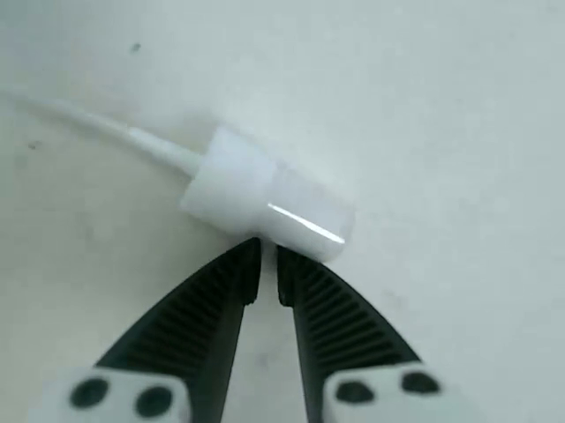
Q1. Farther one, point x=447, y=285 or point x=19, y=152?
A1. I think point x=447, y=285.

Q2. How far away from the viewer does point x=35, y=208 sit?
A2. It's about 13.9 centimetres away.

Q3. depth of point x=56, y=114
A3. Somewhere near 12.9 centimetres.

Q4. Say whether point x=394, y=347 sits closer to the lens than point x=137, y=82 does.
A4. yes

Q5. what depth is point x=504, y=264 at
A5. About 16.3 centimetres from the camera.

Q6. Estimate the distance that separates point x=504, y=264 and point x=19, y=152.
A6. It comes to 18.5 centimetres.

